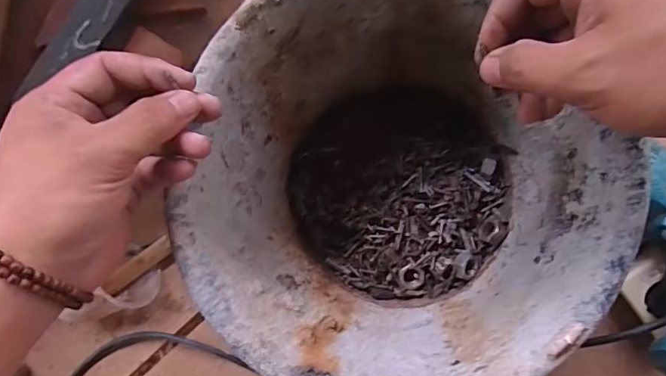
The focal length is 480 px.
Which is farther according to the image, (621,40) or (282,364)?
(282,364)

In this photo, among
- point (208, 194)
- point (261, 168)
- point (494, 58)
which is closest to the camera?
point (494, 58)

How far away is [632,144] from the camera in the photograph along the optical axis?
0.261 metres

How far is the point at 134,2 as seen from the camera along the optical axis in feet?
1.700

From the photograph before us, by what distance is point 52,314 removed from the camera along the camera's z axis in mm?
248

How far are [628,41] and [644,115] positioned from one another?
0.031 meters

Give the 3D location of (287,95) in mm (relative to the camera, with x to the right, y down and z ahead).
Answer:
(-32, -68, 370)

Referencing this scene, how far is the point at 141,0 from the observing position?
20.39 inches

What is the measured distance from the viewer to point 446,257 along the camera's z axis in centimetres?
43.4

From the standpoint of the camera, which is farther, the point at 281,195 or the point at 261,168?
the point at 281,195

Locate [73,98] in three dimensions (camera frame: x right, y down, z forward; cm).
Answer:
(-12.6, -4.3, 25.9)

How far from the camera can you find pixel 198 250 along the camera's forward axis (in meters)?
0.292

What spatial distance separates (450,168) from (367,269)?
0.124 meters

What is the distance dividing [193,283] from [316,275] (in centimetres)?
14.8

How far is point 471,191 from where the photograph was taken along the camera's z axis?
43.7 centimetres

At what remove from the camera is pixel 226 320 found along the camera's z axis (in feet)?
0.930

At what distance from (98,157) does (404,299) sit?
29.6cm

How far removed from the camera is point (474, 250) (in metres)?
0.437

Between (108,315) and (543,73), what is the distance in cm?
48.8

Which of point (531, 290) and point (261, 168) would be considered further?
point (261, 168)

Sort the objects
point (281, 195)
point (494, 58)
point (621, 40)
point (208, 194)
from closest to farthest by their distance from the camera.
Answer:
point (621, 40)
point (494, 58)
point (208, 194)
point (281, 195)

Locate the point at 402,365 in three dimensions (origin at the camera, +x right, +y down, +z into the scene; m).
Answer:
(0.046, 0.117, 0.308)

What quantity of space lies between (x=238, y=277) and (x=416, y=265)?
183 mm
